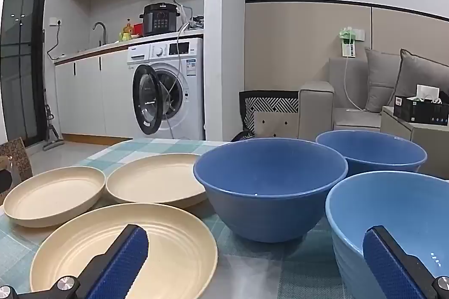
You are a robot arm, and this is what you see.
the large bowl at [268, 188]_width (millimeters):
107
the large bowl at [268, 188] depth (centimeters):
34.5
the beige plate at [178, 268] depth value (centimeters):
22.8
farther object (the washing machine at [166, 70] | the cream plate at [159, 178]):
washing machine
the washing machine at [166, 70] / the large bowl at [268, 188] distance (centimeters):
156.4
